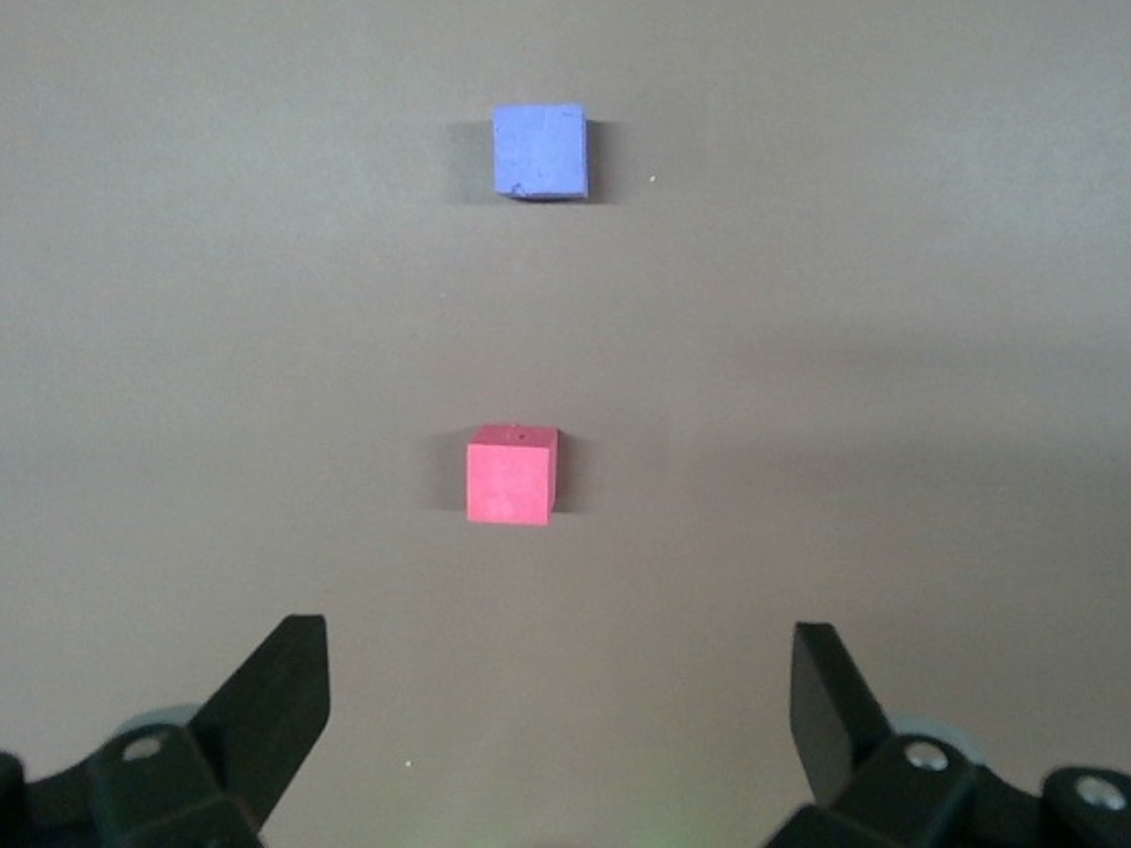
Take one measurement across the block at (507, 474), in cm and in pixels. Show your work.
Real size ≈ 6.2 cm
Opposite edges: (469, 472), (554, 477)
Size in pixels = √((554 − 469)² + (477 − 472)²) = 85 px
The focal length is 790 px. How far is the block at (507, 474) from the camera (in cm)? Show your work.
Depth = focal length × real size ÷ size in pixels = 790 × 6.2 ÷ 85 = 57.6 cm
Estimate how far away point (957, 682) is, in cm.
65.0
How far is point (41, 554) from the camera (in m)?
0.65
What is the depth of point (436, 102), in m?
0.59
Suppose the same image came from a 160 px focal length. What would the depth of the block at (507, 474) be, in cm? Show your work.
Depth = focal length × real size ÷ size in pixels = 160 × 6.2 ÷ 85 = 11.7 cm
